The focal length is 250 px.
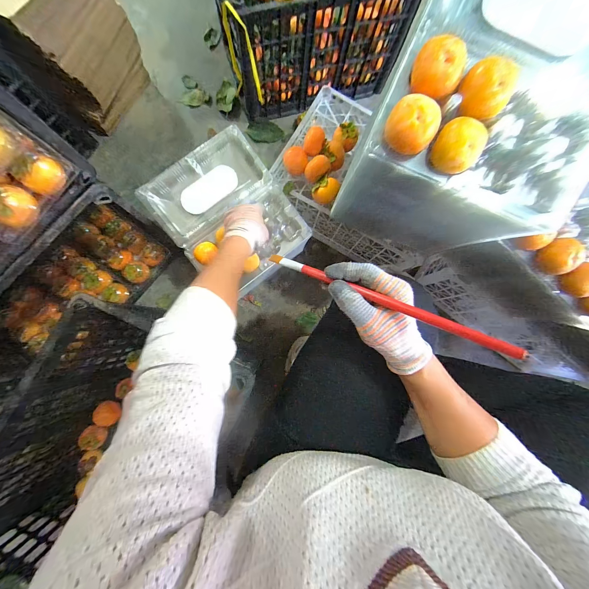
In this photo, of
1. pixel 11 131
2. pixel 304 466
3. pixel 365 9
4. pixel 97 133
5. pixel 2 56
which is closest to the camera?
pixel 304 466

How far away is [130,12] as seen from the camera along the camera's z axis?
2.973ft

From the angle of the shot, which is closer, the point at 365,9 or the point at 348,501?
the point at 348,501

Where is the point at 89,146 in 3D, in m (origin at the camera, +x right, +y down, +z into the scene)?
(-0.615, -0.444, 0.743)

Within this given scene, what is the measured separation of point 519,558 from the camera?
17.2cm

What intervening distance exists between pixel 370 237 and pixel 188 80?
823 millimetres

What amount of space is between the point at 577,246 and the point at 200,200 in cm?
70.8

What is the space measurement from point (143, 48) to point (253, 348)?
1.094 metres

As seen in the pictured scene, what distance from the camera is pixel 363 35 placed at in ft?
2.242

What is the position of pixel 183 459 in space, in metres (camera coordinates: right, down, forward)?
(-0.083, 0.123, 0.185)

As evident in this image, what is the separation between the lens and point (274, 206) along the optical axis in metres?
0.600

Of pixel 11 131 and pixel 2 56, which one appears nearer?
pixel 11 131

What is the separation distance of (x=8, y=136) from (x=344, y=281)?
44.9cm

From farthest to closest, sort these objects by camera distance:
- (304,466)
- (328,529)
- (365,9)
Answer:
(365,9) → (304,466) → (328,529)

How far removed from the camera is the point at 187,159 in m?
0.532

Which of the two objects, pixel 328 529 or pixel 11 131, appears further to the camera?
pixel 11 131

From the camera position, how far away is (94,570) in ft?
0.406

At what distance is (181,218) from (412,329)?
1.743 feet

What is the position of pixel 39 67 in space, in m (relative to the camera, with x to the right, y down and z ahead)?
(-0.580, -0.517, 0.565)

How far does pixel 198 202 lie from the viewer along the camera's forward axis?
0.573m

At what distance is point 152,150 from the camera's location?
0.801 m

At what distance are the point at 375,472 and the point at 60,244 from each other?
2.822ft

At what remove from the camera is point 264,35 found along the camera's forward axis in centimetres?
60.9
